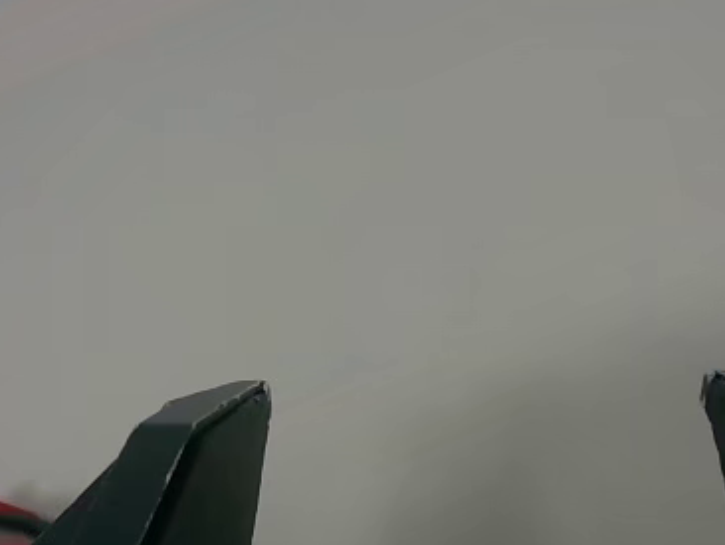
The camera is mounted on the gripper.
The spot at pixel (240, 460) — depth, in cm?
8.7 cm.
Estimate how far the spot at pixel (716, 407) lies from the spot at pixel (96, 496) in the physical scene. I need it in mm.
73 mm.
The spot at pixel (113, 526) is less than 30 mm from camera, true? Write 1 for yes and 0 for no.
0
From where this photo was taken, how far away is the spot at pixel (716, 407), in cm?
9.6 cm.
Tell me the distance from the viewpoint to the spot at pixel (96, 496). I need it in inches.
2.6 in.
